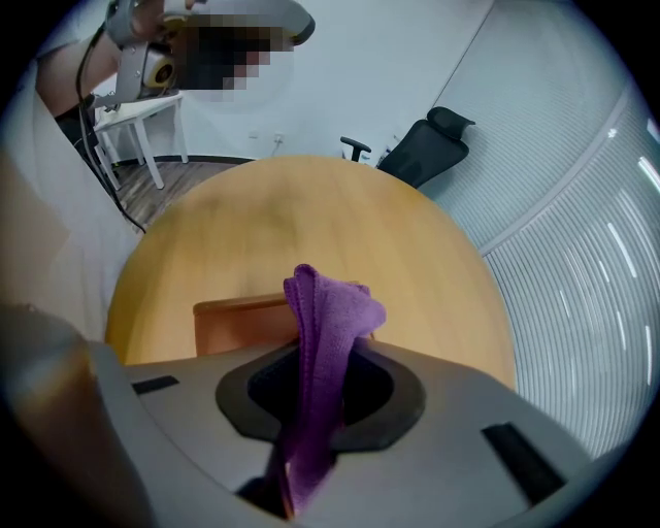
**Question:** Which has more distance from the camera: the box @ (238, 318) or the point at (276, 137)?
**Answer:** point at (276, 137)

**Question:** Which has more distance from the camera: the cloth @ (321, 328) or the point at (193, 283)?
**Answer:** point at (193, 283)

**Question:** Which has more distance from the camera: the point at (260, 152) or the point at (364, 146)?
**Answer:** point at (260, 152)

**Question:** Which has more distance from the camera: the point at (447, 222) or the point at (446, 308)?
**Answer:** point at (447, 222)

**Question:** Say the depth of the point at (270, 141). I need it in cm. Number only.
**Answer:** 132.9

